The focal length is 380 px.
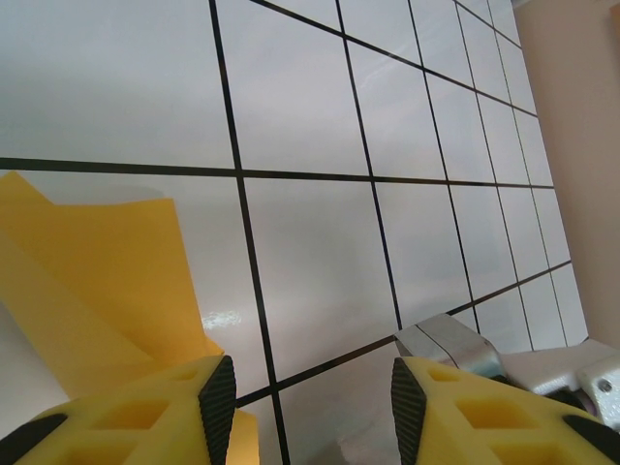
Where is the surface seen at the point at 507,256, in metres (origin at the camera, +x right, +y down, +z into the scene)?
(0.193, 0.021, 0.369)

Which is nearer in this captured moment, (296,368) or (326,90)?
(296,368)

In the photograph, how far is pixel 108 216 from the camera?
0.457 ft

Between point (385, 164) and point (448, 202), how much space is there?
8.1 centimetres

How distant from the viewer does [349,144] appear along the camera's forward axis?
9.42 inches

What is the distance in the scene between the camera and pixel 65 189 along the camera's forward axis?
0.432 feet

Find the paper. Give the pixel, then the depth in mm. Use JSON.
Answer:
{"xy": [97, 282], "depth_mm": 133}

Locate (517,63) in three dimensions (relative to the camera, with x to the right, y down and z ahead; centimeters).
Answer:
(28.2, -23.0, 51.0)

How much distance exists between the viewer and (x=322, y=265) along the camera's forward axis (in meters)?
0.20

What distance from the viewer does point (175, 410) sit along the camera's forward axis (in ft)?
0.22

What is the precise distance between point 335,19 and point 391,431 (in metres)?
0.26

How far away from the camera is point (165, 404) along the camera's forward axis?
71 millimetres

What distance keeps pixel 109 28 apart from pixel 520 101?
1.615ft

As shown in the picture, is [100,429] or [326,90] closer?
[100,429]

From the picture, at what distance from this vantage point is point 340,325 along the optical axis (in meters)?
0.21

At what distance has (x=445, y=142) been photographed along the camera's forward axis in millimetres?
326

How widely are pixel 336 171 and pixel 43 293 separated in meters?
0.16

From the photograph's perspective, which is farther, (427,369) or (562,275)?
(562,275)
